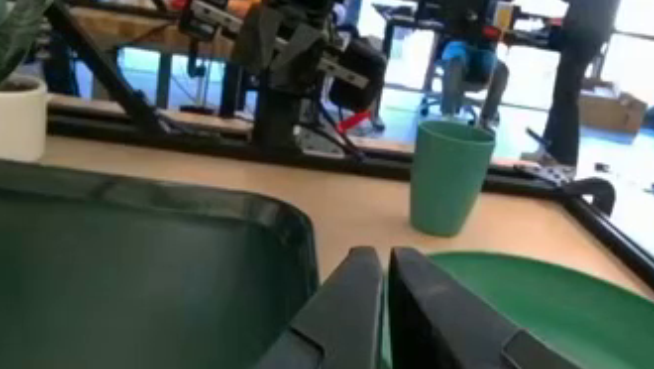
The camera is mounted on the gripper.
Report the distance the tray @ (2,276) lies ahead of the fingertips along the gripper's heading.
The fingertips would come level with the tray @ (2,276) after a forward move of 300 mm.

Relative to the gripper, how far over to the left or right is the tray @ (2,276)?
Measured sideways from the fingers, the position of the tray @ (2,276) is 245 mm left.

